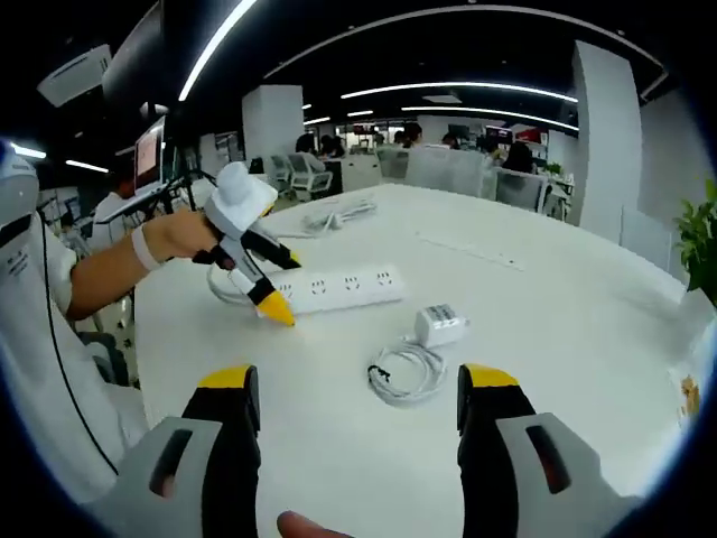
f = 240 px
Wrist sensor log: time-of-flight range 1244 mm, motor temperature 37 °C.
**Question:** What is the distance between the camera and the charger near column 440, row 325? No need to be exact.
**Answer:** 0.2 m

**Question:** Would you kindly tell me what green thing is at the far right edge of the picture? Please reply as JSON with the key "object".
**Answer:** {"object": "plant"}

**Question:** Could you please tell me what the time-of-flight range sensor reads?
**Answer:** It reads 1244 mm.

**Question:** Depth reading at the strip near column 336, row 289? No need to be exact.
**Answer:** 0.3 m

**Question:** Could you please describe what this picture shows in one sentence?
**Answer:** A wide-angle view from a gripper shows a white table in an open-plan office, with a power strip, a charger and a coiled cable on it, while a person's arm holds another yellow-tipped gripper on the left.

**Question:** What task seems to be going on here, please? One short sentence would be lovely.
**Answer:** Someone seems to be using hand-held grippers to handle a power strip on a table.

